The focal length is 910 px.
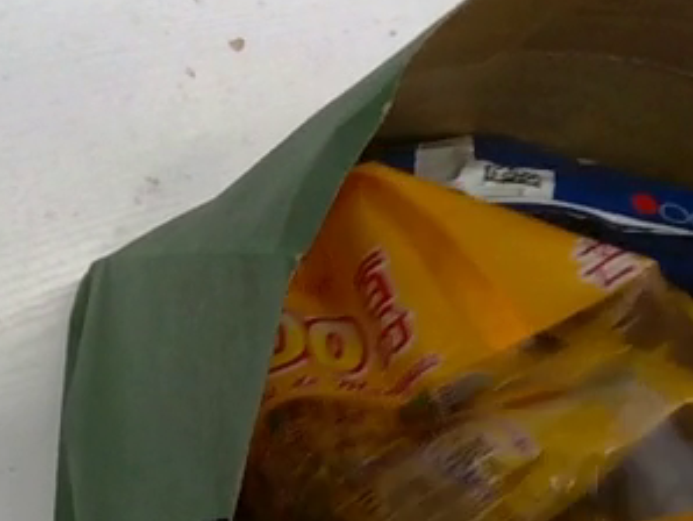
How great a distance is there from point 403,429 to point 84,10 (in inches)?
10.92

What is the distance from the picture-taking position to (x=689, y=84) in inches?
6.74

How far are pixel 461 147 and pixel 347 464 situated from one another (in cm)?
6.9

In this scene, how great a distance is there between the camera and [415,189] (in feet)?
0.533

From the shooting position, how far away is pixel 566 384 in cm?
14.8

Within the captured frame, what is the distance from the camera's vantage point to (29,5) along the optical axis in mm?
360

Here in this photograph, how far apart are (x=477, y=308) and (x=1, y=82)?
26.4 centimetres

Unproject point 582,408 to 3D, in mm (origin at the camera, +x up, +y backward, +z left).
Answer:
(-24, -145, -37)

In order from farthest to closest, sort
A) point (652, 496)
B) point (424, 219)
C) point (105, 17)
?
point (105, 17)
point (424, 219)
point (652, 496)

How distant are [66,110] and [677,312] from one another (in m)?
0.273

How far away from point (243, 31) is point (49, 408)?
17.4 centimetres

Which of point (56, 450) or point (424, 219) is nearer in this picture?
point (424, 219)

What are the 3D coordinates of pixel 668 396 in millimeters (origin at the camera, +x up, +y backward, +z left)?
(-22, -145, -51)

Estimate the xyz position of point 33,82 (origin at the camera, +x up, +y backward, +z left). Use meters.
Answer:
(0.069, -0.356, 0.122)

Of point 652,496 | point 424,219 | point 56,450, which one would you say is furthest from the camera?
point 56,450

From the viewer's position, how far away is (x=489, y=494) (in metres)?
0.139

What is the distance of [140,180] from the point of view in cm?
36.6

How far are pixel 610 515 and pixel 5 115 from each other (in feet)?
0.954

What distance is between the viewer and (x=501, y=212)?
0.160 m

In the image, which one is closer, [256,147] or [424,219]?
[424,219]

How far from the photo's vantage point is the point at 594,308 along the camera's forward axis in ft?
0.497

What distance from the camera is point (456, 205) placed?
0.525 feet
